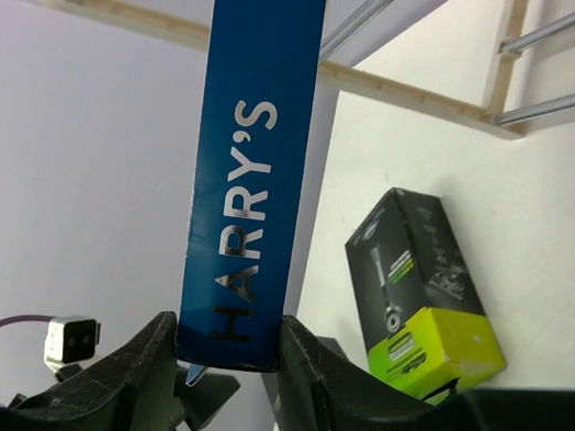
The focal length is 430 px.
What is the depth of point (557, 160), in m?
0.310
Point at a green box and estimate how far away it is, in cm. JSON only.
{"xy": [431, 344], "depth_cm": 32.8}
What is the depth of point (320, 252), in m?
0.679
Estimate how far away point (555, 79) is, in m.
0.322
